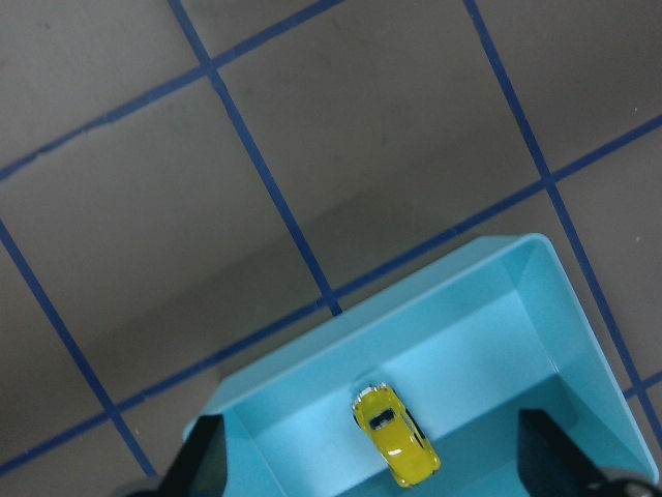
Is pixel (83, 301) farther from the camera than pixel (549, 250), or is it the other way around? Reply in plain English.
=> For pixel (83, 301) versus pixel (549, 250), the deeper object is pixel (83, 301).
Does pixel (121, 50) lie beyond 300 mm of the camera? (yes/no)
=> yes
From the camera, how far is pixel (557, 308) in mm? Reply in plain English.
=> The camera is separated from pixel (557, 308) by 401 mm.
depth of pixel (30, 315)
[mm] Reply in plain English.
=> Relative to the camera, pixel (30, 315) sits at a depth of 453 mm.
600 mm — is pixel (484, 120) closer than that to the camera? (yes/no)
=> yes
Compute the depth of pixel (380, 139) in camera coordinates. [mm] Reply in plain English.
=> By my estimate, pixel (380, 139) is 449 mm from the camera.
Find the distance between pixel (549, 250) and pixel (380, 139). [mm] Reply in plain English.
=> The straight-line distance between pixel (549, 250) and pixel (380, 139) is 180 mm.
